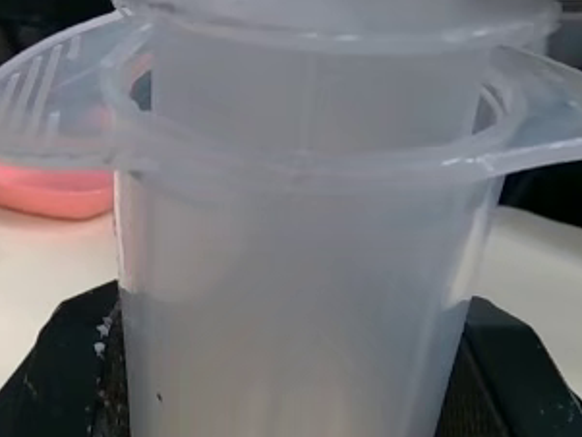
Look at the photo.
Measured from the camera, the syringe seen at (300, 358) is 2.7 inches away.
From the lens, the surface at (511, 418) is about 2.7 inches away.
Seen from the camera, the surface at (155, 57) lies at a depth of 2.7 inches.
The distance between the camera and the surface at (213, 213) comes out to 2.5 inches.
